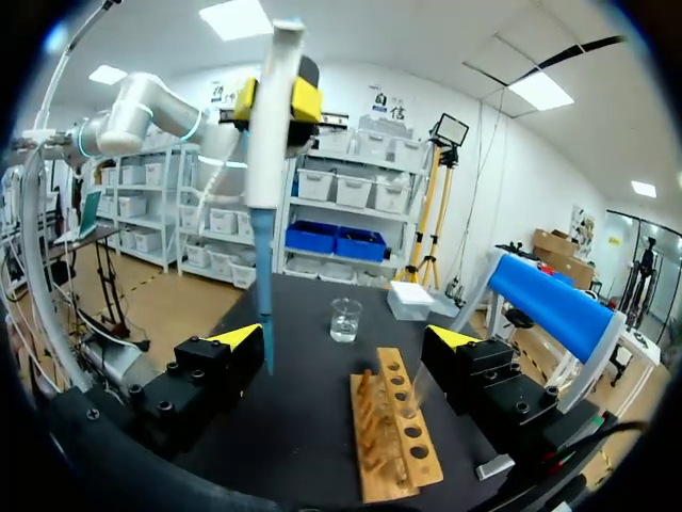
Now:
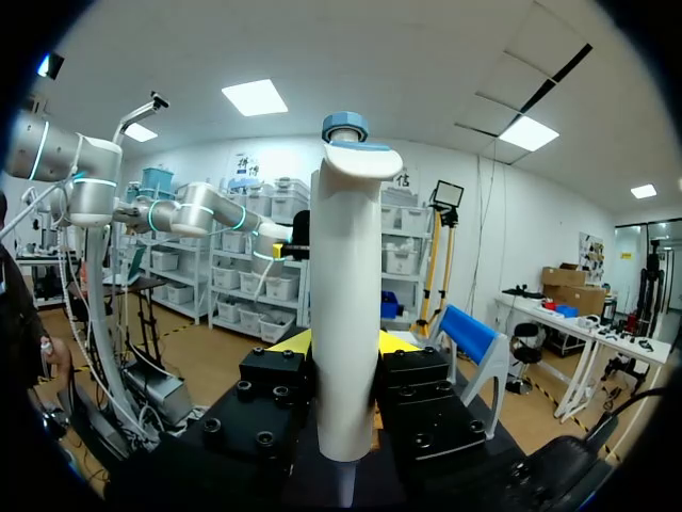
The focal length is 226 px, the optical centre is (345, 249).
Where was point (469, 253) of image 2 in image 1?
[463, 199]
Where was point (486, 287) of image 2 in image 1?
[478, 237]
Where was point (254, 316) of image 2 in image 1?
[225, 258]
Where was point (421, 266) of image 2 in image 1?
[412, 205]
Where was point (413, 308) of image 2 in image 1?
[401, 252]
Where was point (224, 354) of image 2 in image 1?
[193, 305]
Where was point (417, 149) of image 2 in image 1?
[415, 83]
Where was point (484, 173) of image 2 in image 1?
[485, 120]
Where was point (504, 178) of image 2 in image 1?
[506, 130]
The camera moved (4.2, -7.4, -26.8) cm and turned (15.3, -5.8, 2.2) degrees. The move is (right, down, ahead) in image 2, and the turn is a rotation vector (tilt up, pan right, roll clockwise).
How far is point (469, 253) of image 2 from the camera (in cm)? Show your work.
In image 1: (463, 199)
Lens distortion: too large to triangulate
Estimated depth ≈ 253.1 cm
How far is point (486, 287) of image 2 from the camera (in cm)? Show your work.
In image 1: (478, 237)
Lens distortion: too large to triangulate
Estimated depth ≈ 251.0 cm
